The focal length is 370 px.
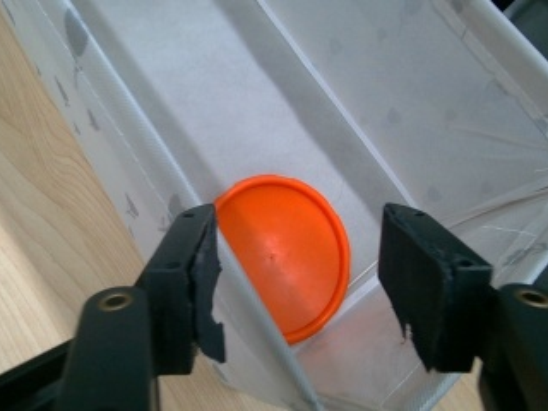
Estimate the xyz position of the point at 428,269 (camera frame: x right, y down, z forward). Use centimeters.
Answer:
(3.2, 1.3, 7.8)

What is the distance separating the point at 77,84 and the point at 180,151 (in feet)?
0.59

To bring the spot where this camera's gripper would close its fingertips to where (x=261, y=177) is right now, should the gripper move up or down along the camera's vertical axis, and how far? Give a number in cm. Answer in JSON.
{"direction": "up", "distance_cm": 3.4}

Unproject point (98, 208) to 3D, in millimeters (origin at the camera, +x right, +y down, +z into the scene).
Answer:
(-153, 2, 322)

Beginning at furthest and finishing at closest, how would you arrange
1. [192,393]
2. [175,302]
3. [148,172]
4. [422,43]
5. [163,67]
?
1. [163,67]
2. [422,43]
3. [192,393]
4. [148,172]
5. [175,302]

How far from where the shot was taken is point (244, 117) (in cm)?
39.6

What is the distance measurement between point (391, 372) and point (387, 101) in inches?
11.08

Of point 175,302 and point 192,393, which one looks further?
point 192,393

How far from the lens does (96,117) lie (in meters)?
0.18

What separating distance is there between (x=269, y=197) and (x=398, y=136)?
15.5 centimetres

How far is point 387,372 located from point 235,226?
190 mm

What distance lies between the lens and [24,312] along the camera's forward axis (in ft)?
0.92

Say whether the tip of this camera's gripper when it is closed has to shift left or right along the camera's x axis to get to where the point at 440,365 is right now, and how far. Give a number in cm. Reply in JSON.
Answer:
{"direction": "right", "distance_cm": 2.7}

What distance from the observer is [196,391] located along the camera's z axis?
0.30 m

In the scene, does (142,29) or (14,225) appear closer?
(14,225)

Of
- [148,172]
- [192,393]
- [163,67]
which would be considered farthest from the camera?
[163,67]

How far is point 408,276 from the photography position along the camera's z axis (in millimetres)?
88

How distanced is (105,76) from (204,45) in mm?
278

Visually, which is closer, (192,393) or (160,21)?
(192,393)

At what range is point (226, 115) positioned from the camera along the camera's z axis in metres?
0.39

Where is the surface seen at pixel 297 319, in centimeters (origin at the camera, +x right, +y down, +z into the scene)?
(2.0, 10.1, 33.2)

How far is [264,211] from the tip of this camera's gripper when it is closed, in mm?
244

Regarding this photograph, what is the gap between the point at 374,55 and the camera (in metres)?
0.37

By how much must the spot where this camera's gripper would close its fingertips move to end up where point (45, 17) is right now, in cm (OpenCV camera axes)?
(-12.0, -9.9, 6.9)

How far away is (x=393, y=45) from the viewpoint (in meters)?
0.35

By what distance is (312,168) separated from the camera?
401mm

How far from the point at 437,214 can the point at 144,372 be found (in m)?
0.40
